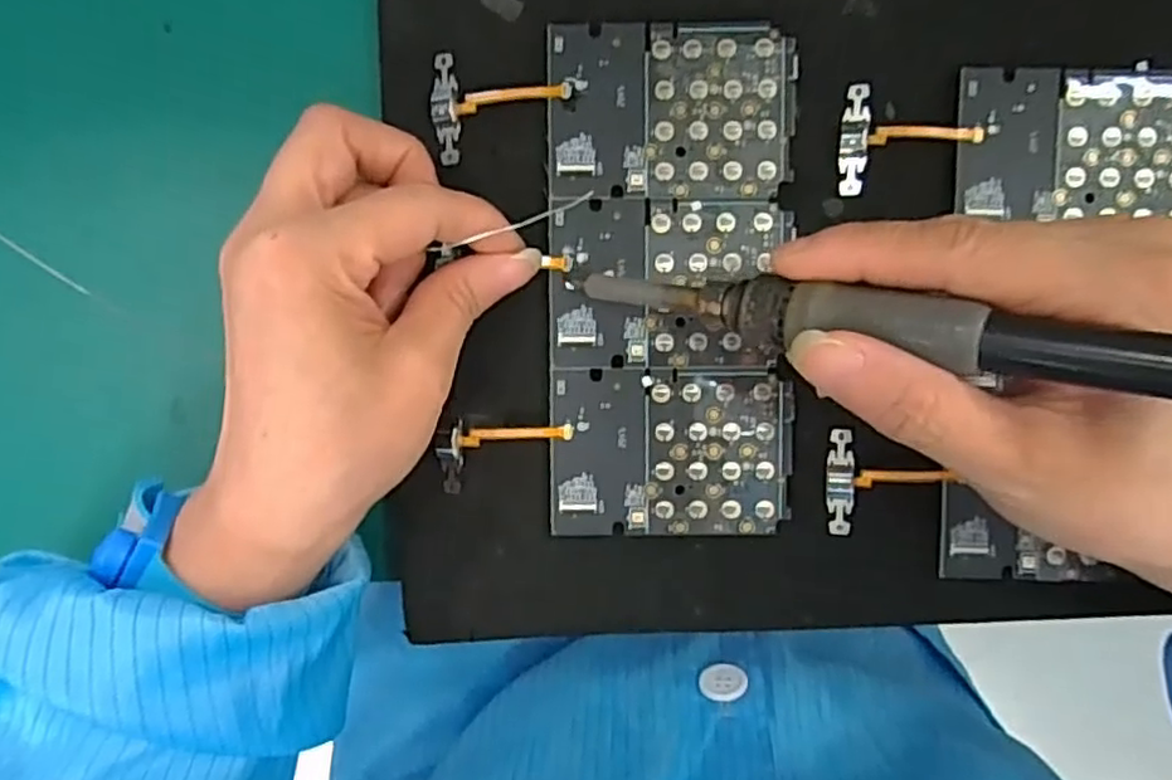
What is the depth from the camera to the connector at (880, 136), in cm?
25.7
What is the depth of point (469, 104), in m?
0.25
